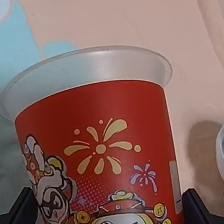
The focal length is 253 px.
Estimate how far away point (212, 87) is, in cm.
29.6
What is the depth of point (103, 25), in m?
0.264
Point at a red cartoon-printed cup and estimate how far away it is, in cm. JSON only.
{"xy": [104, 190], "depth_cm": 8.9}
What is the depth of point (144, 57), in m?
0.099
